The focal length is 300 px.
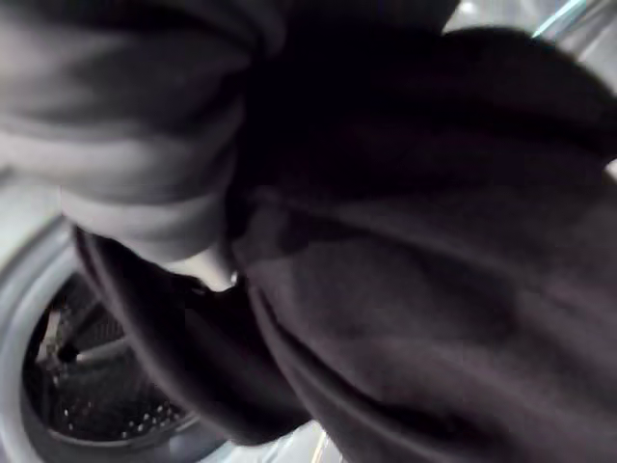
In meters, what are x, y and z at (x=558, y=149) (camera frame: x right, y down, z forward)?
(0.076, -0.029, 0.090)

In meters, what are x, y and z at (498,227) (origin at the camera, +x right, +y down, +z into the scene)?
(0.052, -0.006, 0.080)

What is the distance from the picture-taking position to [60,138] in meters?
0.06

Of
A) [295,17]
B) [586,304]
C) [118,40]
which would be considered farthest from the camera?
[295,17]

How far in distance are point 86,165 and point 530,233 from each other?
10.7 centimetres

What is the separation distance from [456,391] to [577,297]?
0.04 m

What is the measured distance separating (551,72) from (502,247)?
0.225 ft

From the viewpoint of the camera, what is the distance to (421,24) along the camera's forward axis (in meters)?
0.11

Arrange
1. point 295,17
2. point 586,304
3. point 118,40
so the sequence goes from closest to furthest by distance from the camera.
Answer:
point 118,40 → point 586,304 → point 295,17

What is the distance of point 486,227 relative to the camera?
0.08 metres

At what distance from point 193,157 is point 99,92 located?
0.071 feet

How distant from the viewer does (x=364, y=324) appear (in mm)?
87

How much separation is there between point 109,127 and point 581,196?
117 mm

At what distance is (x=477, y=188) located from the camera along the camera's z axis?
8.9 cm

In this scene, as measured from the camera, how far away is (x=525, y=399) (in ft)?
0.24

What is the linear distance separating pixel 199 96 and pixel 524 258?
0.09m

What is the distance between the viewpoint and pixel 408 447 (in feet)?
0.29

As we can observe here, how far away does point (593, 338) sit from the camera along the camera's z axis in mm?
68

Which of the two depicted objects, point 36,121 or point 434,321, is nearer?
point 36,121

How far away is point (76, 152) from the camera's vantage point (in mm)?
63

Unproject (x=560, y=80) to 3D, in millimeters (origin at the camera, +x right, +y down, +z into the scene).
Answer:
(84, -55, 98)

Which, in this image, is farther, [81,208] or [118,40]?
[81,208]

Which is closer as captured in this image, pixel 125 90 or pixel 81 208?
pixel 125 90
